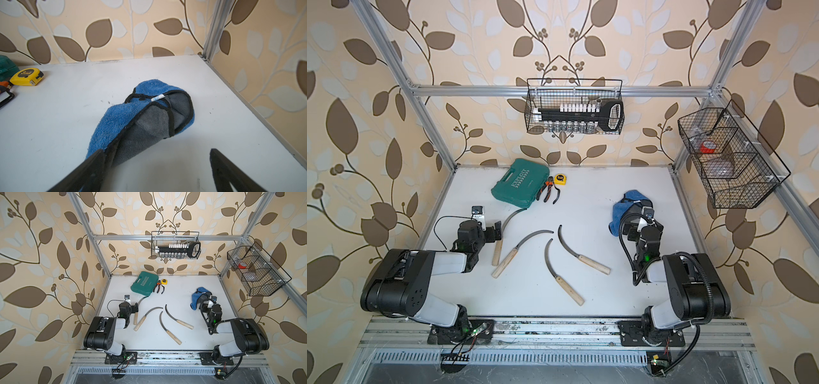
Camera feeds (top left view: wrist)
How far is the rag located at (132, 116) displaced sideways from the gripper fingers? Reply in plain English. For the rag located at (132, 116): 40mm left.
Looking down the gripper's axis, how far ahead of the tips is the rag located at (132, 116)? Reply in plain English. That'd be 84mm.
